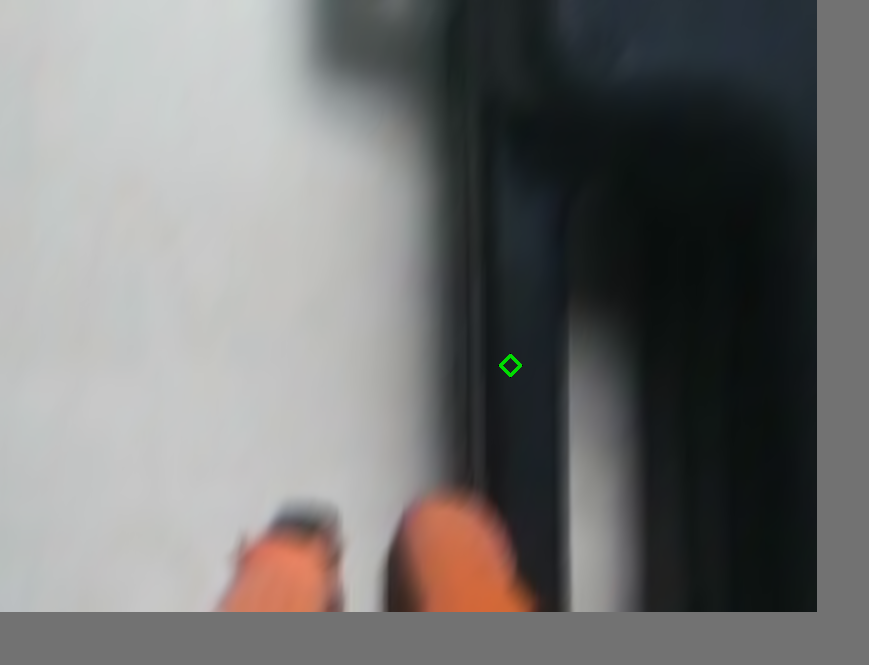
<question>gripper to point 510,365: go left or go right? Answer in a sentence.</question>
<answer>The answer is right.</answer>
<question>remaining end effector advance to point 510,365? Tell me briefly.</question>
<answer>5.7 centimeters more.</answer>
